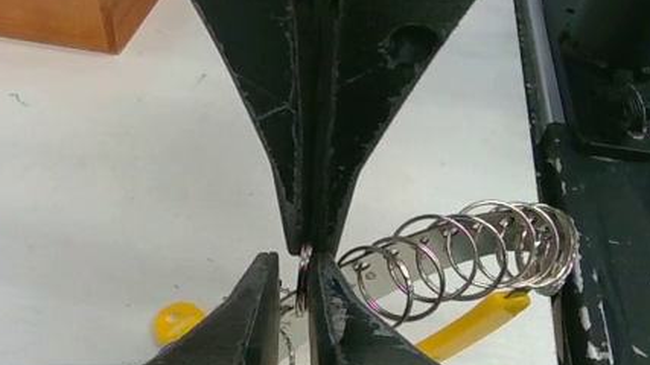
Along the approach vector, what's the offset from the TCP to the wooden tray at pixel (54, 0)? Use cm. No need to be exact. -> Looks like 25 cm.
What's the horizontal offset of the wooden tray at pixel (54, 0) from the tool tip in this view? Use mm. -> Probably 151 mm left.
